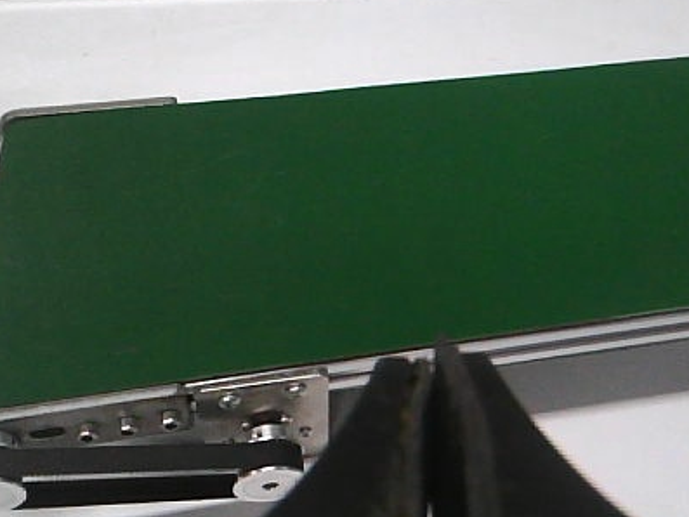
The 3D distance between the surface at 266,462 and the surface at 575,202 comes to 17.0 centimeters.
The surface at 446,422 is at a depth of 11.2 centimeters.
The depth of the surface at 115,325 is 33.6 centimeters.
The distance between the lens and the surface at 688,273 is 34.4 centimeters.
